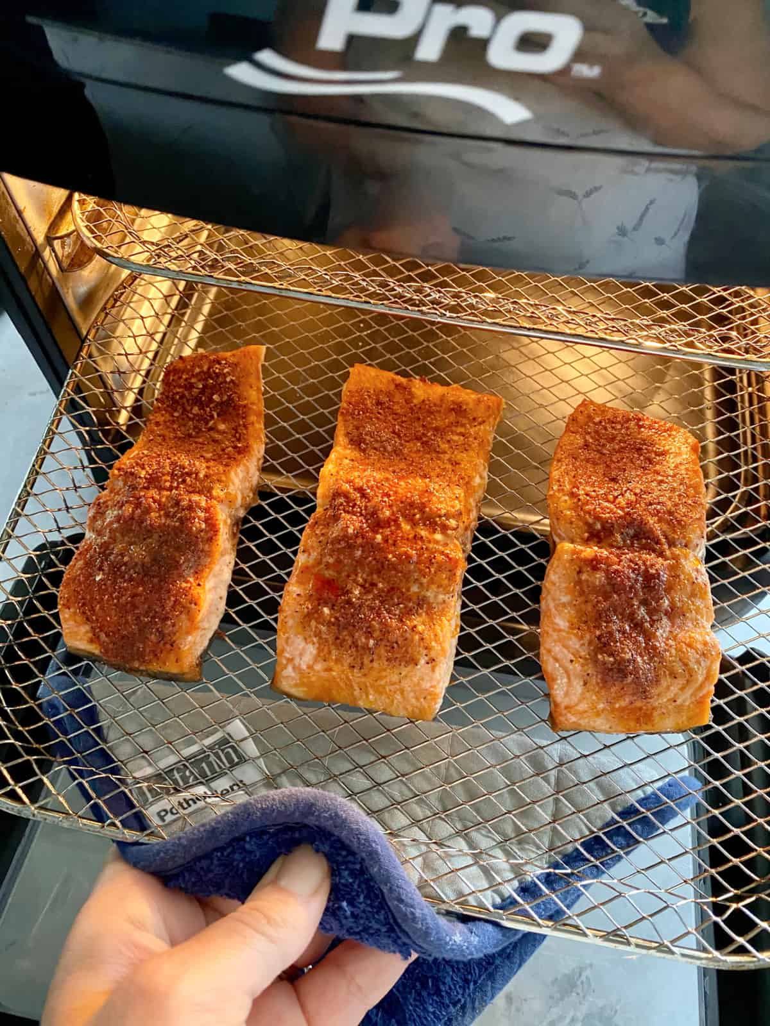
Prompt: Give your best guess for how wide the salmon fillet at [387, 547] is. Answer in centimetres. Roughly is fine.
Response: I'd say 6 cm.

Prompt: Let me know the depth of the salmon fillet at [387, 547]. Answer in centimetres. Roughly is fine.
Response: It's about 44 cm away.

